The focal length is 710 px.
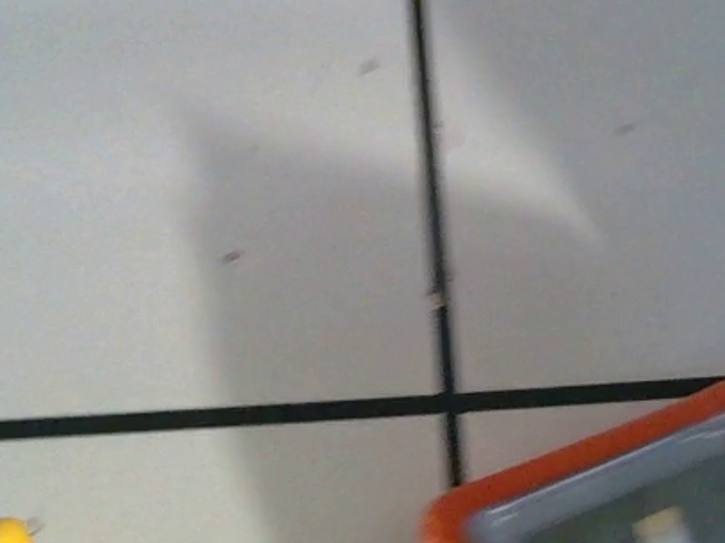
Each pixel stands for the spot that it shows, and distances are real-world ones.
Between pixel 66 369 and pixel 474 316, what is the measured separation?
3.15 inches

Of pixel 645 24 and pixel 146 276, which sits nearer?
pixel 146 276

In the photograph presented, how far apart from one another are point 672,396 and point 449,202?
0.200ft

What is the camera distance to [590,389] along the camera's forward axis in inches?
5.57

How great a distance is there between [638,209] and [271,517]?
3.89 inches

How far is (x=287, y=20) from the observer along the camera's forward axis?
153 millimetres

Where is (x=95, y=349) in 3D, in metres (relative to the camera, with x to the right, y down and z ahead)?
(-0.051, 0.015, 0.135)

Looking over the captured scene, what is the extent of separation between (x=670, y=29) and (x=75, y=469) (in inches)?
6.19

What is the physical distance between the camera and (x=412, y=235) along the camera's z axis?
0.476 feet

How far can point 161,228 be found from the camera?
141mm

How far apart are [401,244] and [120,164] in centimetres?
5.9

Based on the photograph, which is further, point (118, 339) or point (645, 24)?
point (645, 24)

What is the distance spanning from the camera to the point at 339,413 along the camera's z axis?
136 mm

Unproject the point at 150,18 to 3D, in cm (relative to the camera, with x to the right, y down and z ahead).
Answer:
(-4.5, -5.3, 15.1)

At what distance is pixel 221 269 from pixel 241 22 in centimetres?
5.4

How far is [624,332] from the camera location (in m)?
0.145

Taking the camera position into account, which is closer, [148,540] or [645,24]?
[148,540]

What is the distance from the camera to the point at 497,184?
0.490ft

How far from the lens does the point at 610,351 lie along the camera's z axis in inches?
5.65

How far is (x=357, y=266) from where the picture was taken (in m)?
0.143

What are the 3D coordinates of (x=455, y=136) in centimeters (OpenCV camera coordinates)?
(2.0, -2.9, 15.1)
